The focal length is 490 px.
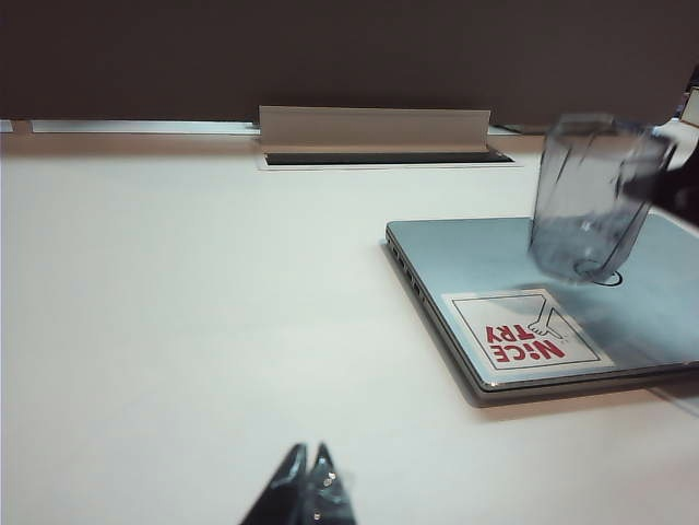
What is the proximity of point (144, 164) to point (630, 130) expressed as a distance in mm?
559

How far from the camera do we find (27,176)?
1.906 feet

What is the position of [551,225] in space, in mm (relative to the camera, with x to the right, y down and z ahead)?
(139, -27, 360)

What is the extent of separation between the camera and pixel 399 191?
0.632 metres

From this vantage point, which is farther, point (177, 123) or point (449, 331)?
point (177, 123)

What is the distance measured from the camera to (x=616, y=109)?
918 mm

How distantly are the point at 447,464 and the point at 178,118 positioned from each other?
0.653m

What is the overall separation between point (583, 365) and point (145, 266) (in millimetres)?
358

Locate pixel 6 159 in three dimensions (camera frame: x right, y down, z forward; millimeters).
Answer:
(-443, -131, 623)

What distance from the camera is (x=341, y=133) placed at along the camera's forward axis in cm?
77.5

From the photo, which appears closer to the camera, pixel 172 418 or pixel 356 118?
pixel 172 418

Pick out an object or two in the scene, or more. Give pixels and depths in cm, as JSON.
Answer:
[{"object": "white sticker", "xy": [523, 331], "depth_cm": 35.8}]

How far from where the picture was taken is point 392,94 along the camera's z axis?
2.605 ft

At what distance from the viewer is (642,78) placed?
2.914ft

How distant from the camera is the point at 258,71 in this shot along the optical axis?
2.393 feet

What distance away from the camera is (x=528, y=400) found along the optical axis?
0.328 m

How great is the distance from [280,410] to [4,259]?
11.75 inches

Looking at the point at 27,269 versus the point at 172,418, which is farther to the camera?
the point at 27,269
